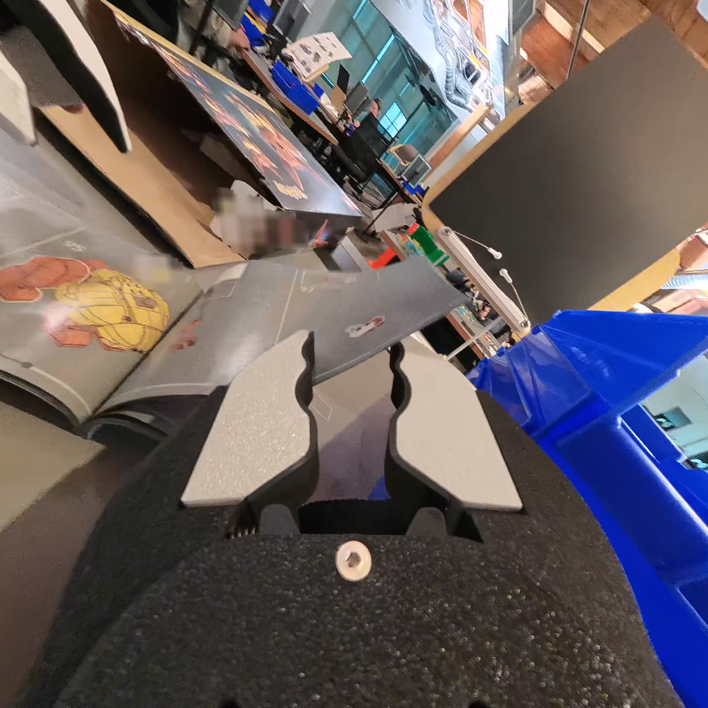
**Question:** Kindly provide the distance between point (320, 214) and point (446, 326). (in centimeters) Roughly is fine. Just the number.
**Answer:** 160

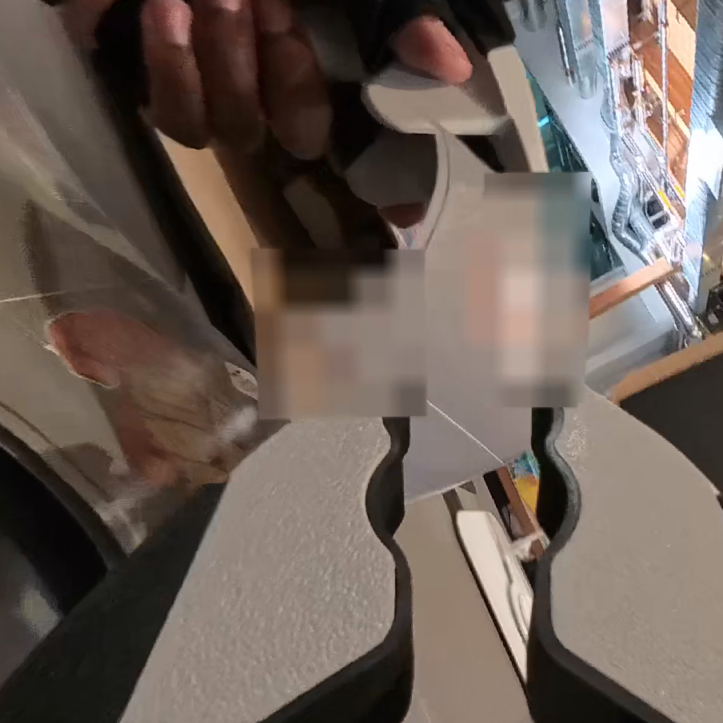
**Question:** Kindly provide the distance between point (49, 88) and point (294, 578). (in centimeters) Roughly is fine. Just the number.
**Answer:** 28

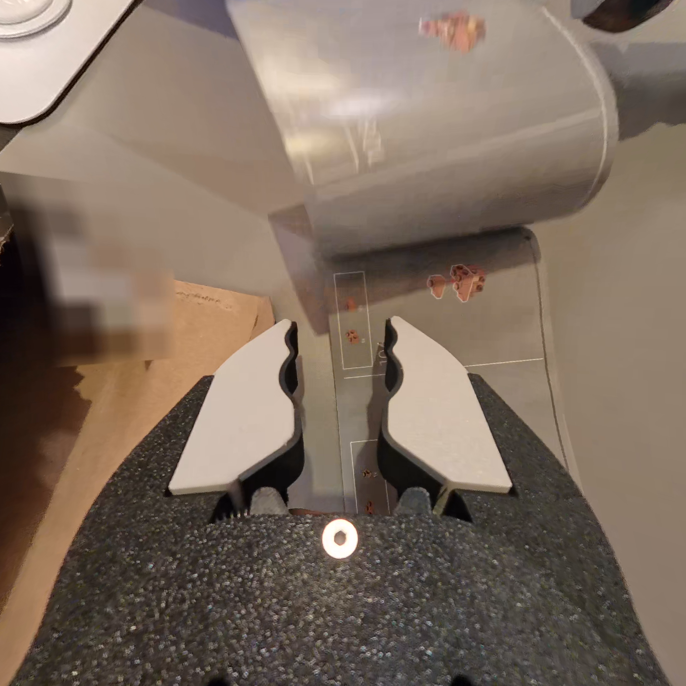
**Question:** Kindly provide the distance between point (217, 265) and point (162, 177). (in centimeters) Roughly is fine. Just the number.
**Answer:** 8

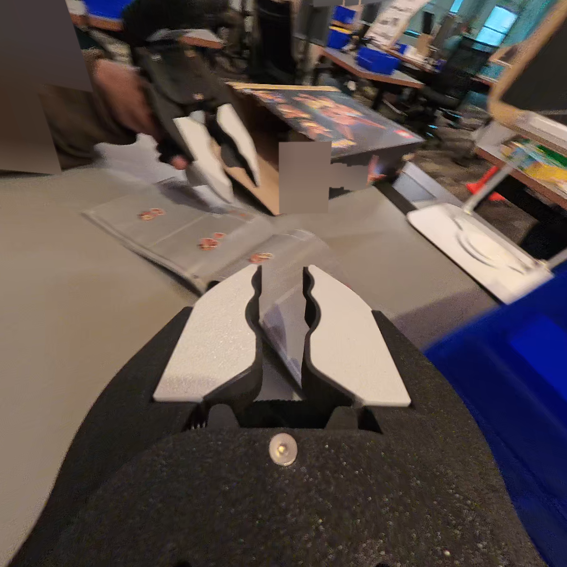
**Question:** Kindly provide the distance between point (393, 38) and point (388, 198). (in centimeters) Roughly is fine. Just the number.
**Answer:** 260

